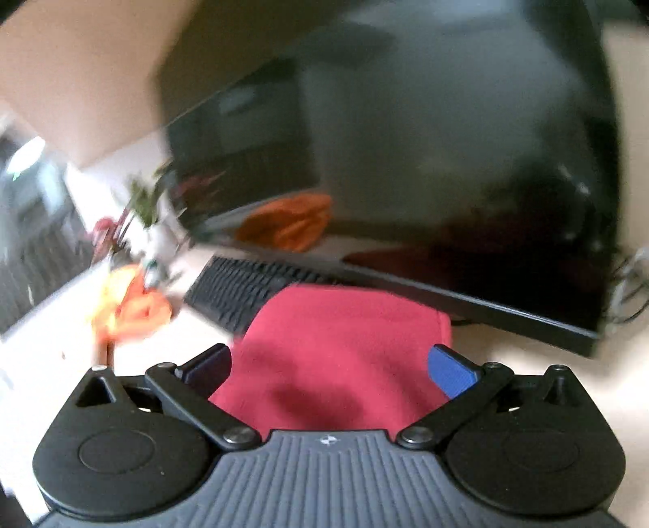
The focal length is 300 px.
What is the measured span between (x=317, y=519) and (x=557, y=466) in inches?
1.82

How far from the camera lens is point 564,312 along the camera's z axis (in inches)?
5.43

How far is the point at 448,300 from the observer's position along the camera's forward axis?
196mm

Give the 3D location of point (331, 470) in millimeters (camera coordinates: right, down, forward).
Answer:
(0, 34, 49)

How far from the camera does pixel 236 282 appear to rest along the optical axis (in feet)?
1.48

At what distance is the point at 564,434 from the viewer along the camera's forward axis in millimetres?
47

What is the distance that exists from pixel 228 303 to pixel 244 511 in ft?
1.35

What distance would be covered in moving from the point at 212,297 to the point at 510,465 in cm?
47.5

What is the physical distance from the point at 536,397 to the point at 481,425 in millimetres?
25

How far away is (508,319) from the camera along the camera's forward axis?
16.2cm

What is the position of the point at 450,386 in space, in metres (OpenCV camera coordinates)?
(0.048, 0.042, 0.112)

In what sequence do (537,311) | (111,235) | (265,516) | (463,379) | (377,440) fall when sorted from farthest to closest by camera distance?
(111,235) → (537,311) → (463,379) → (377,440) → (265,516)

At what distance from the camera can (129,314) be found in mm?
488

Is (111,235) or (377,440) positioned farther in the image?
(111,235)

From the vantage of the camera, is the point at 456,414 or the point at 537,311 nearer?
the point at 456,414

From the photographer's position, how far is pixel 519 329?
0.515 feet

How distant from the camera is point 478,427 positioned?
5.7 centimetres

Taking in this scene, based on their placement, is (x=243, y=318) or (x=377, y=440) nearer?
(x=377, y=440)

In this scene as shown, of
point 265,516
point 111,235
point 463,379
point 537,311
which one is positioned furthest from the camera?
point 111,235

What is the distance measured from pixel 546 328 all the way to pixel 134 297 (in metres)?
0.63

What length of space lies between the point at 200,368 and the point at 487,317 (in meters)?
0.16

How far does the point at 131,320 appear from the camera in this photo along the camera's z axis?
0.49 m

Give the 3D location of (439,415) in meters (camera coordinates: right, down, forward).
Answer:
(0.026, 0.032, 0.066)
